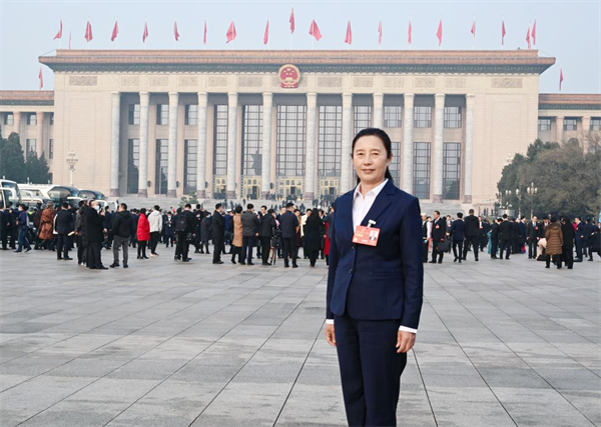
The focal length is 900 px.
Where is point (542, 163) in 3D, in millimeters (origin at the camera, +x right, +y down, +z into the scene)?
(16142, -3342, 59844)

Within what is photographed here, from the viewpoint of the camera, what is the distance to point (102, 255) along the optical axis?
29.4 meters

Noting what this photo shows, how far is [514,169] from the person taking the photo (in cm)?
7088

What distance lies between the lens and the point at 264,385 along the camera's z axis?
7516 mm

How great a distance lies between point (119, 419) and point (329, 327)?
6.89ft

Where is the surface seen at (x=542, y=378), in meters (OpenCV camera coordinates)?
(2.18, 1.49, 8.09)

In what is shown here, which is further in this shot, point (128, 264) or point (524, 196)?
point (524, 196)

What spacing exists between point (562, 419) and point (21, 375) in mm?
4467

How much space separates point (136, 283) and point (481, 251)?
27418mm

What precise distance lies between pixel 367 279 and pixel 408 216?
1.29 feet

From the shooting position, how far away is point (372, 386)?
462cm

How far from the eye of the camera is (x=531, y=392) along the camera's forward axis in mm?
7406

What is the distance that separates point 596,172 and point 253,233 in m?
38.4

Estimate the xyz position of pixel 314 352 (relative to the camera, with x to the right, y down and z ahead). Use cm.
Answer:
(14, 145, 936)

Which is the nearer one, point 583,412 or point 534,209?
point 583,412

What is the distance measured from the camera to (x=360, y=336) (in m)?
4.63

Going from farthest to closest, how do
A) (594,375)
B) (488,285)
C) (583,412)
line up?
(488,285) > (594,375) > (583,412)

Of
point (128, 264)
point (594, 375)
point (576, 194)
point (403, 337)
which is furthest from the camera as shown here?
point (576, 194)

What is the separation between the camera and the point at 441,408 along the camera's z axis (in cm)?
675

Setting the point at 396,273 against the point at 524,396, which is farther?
the point at 524,396

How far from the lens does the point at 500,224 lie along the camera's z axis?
33031mm

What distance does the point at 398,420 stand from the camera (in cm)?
635

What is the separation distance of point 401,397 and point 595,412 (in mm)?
1469
